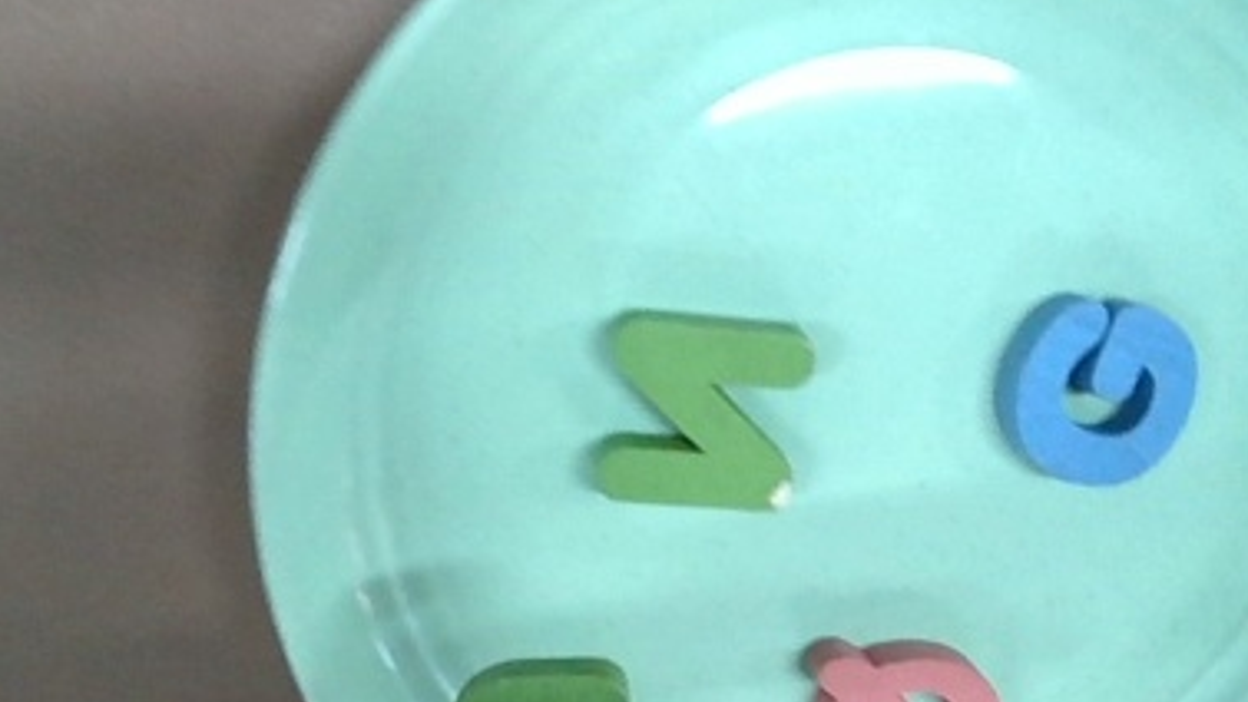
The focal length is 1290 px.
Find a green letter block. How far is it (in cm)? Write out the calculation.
Position in the image: (720, 461)
Edge pixels: (695, 506), (715, 318)
Size in pixels = √((715 − 695)² + (506 − 318)²) = 189 px
Real size ≈ 3.0 cm
Depth = focal length × real size ÷ size in pixels = 1290 × 3.0 ÷ 189 = 20.5 cm
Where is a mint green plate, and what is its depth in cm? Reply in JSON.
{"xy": [912, 44], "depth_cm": 19.4}
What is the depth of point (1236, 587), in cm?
22.1
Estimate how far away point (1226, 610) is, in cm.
22.2
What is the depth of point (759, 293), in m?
0.203
